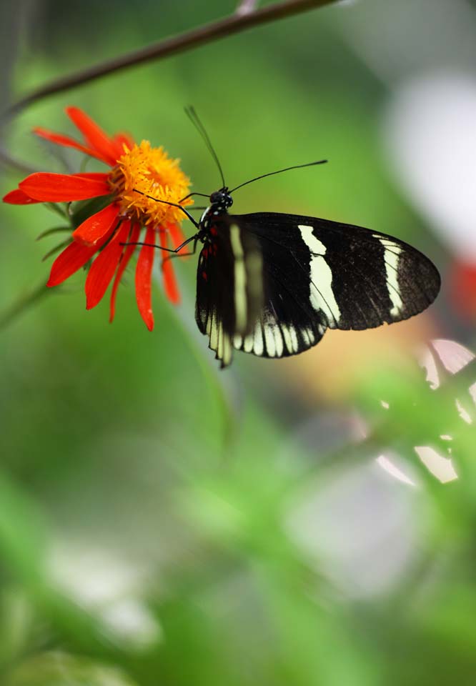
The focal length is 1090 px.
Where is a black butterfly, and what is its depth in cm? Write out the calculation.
Pixel: (296, 279)
Endpoints: (170, 251), (438, 287)
Span in the image = √((438 − 170)² + (287 − 251)²) = 270 px
Actual span ≈ 4.3 cm
Depth = focal length × actual span ÷ span in the image = 1090 × 4.3 ÷ 270 = 17.4 cm
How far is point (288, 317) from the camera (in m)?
0.18
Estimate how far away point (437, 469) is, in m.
0.22
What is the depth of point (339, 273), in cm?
17.5
